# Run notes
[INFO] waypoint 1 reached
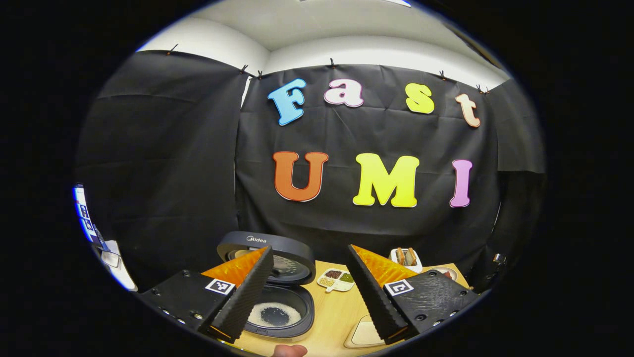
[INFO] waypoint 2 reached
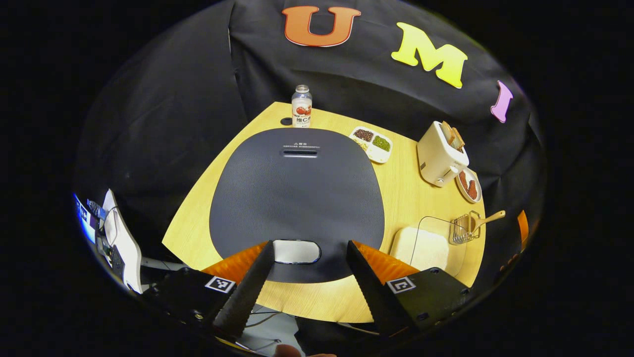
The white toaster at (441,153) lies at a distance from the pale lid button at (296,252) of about 0.454 metres.
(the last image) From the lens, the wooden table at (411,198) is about 0.386 metres away.
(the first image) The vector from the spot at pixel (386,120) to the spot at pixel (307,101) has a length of 0.453 metres.
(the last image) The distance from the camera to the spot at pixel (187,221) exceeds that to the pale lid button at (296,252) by 0.155 metres.
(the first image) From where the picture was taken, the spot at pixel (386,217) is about 0.721 metres away.
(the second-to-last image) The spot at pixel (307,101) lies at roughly 0.806 metres from the camera.
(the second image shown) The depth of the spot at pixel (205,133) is 0.633 metres.
